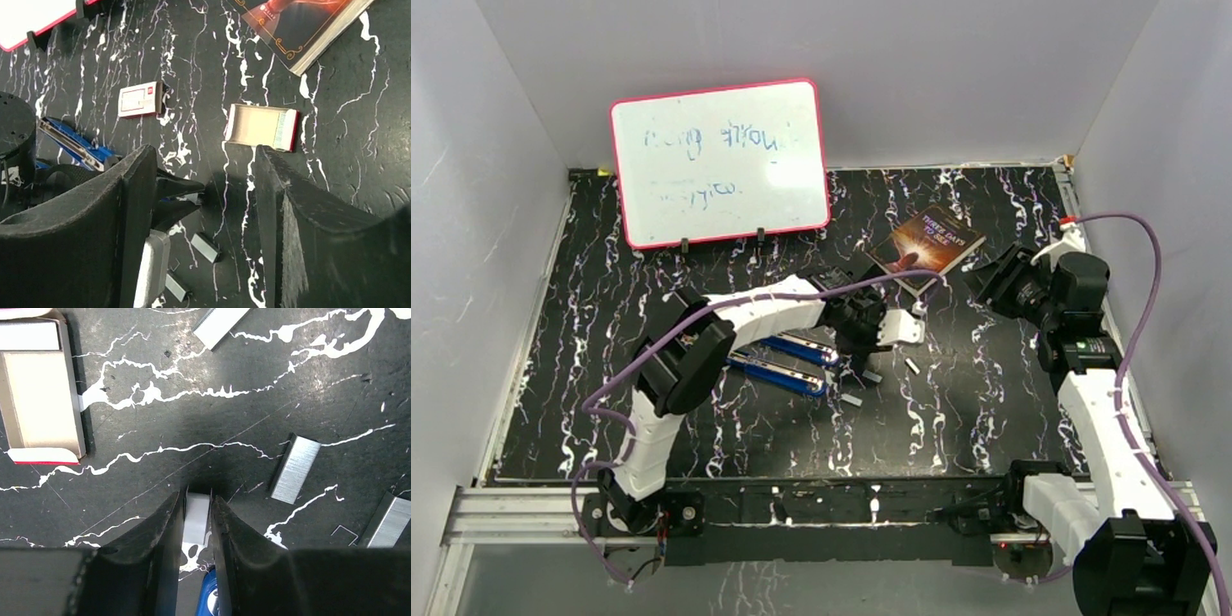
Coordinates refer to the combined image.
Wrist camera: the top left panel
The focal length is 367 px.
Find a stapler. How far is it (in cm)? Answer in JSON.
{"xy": [75, 143], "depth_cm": 51.4}
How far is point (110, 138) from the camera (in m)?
0.505
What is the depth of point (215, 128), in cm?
40.0
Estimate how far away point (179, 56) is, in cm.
45.3
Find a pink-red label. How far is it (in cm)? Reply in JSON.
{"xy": [141, 100], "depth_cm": 46.2}
